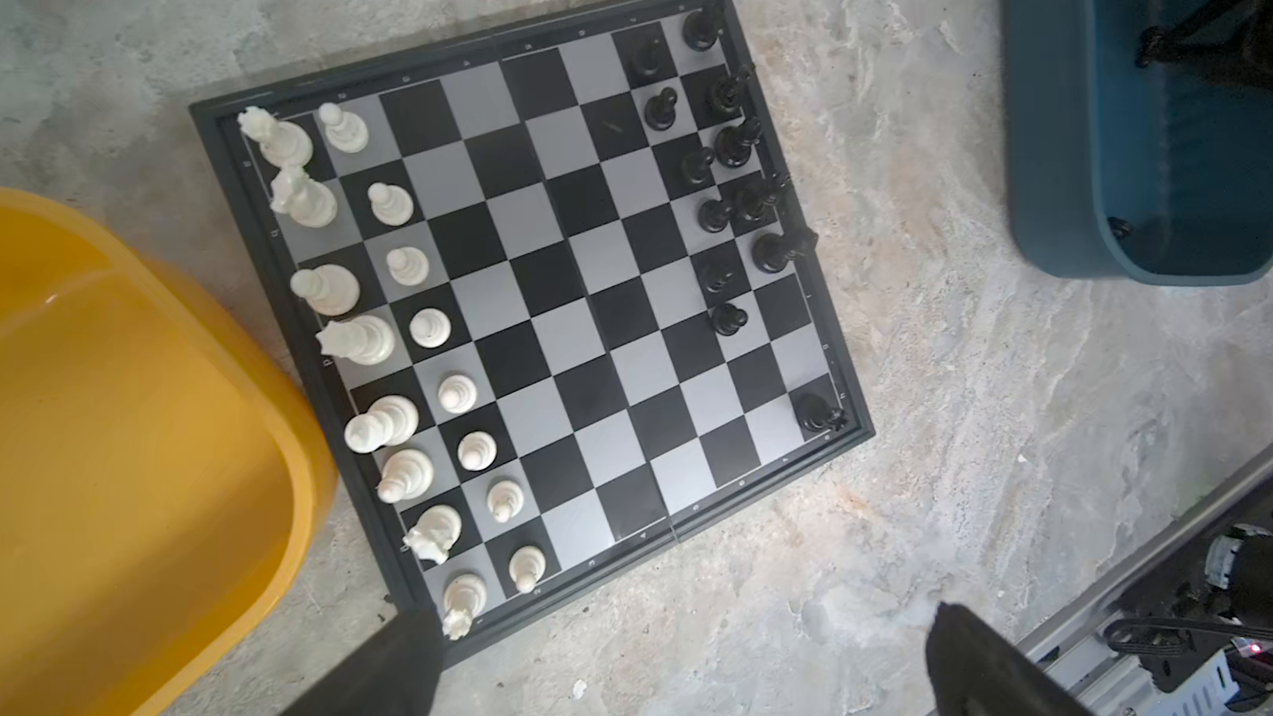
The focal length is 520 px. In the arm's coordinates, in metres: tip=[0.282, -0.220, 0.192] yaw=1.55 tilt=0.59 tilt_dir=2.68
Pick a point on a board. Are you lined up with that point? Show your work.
Board: pixel (530, 321)
Where the gripper would land: (584, 469)
Error right in the picture ~ -0.026 m
Error up in the picture ~ 0.065 m
Picture right, in the arm's axes = (cos(yaw), sin(yaw)) = (cos(1.55), sin(1.55)) = (0.021, 1.000)
Picture up, in the arm's axes = (-sin(yaw), cos(yaw)) = (-1.000, 0.021)
Move = error right * picture right + error up * picture up = -0.026 * (0.021, 1.000) + 0.065 * (-1.000, 0.021) = (-0.066, -0.025) m
New position = tip + move = (0.282, -0.220) + (-0.066, -0.025) = (0.216, -0.245) m
Distance to move = sqrt((-0.066)**2 + (-0.025)**2) = 0.071 m
Lined up (within 0.02 m)? 0.071 >= 0.02, so no
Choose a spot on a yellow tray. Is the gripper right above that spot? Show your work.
Yellow tray: pixel (126, 483)
Where the gripper would land: (584, 469)
Error right in the picture ~ -0.189 m
Error up in the picture ~ 0.000 m
Picture right, in the arm's axes = (cos(yaw), sin(yaw)) = (cos(1.55), sin(1.55)) = (0.021, 1.000)
Picture up, in the arm's axes = (-sin(yaw), cos(yaw)) = (-1.000, 0.021)
Move = error right * picture right + error up * picture up = -0.189 * (0.021, 1.000) + 0.000 * (-1.000, 0.021) = (-0.004, -0.189) m
New position = tip + move = (0.282, -0.220) + (-0.004, -0.189) = (0.278, -0.409) m
Distance to move = sqrt((-0.004)**2 + (-0.189)**2) = 0.189 m
Lined up (within 0.02 m)? 0.189 >= 0.02, so no
